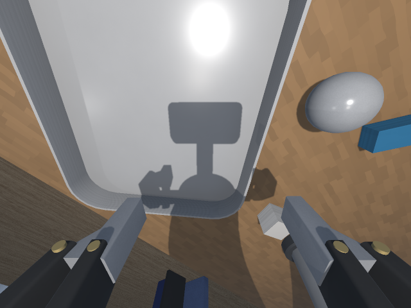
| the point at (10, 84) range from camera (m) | 0.17 |
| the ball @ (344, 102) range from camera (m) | 0.12 |
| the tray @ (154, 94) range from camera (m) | 0.17 |
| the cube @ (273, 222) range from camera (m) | 0.23 |
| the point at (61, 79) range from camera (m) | 0.16 |
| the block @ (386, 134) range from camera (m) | 0.17 |
